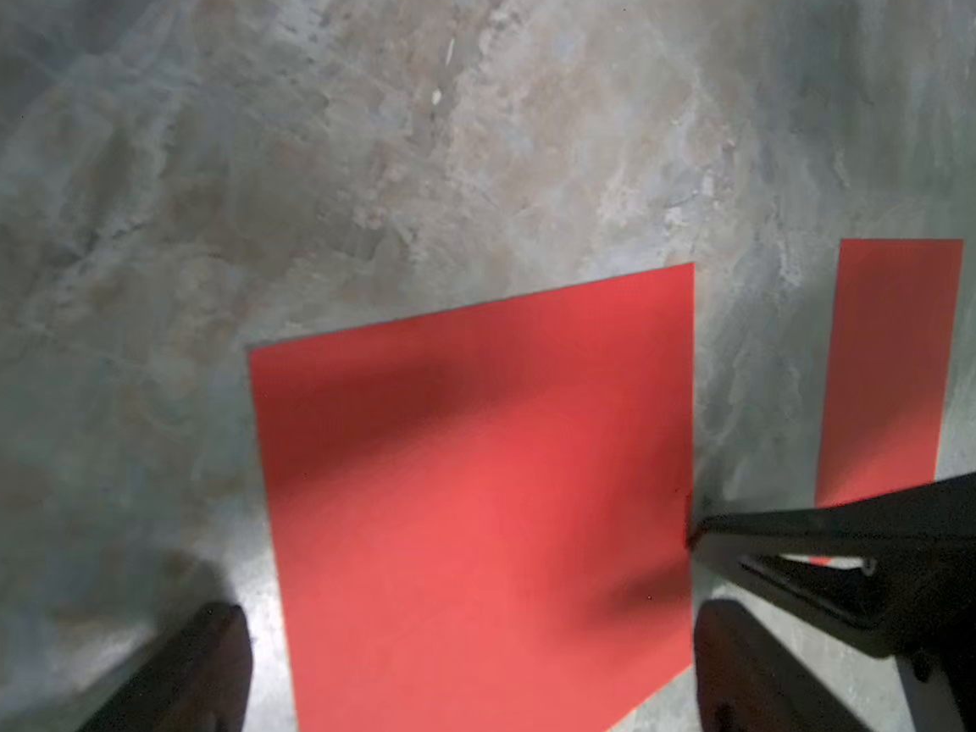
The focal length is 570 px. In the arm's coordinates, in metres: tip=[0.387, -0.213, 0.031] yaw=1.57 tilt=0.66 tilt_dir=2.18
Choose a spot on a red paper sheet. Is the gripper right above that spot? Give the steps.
Red paper sheet: pixel (475, 442)
Going straight down, the gripper lands at: (397, 553)
Offset right in the picture: about 0.019 m
Offset up in the picture: about 0.019 m
Picture right, in the arm's axes = (cos(yaw), sin(yaw)) = (cos(1.57), sin(1.57)) = (0.001, 1.000)
Picture up, in the arm's axes = (-sin(yaw), cos(yaw)) = (-1.000, 0.001)
Move = offset right * picture right + offset up * picture up = 0.019 * (0.001, 1.000) + 0.019 * (-1.000, 0.001) = (-0.019, 0.019) m
New position = tip + move = (0.387, -0.213) + (-0.019, 0.019) = (0.368, -0.194) m
Length of the move = sqrt((-0.019)^2 + 0.019^2) = 0.027 m
Lined up (within 0.02 m)? 0.027 >= 0.02, so no
